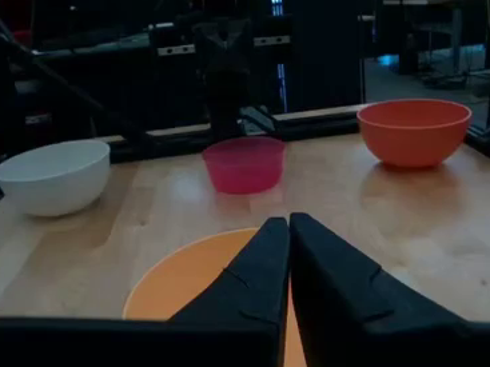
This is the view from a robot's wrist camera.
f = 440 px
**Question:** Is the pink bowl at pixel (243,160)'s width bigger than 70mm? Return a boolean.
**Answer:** true

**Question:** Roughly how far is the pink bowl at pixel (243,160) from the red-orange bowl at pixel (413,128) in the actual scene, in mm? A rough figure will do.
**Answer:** 219mm

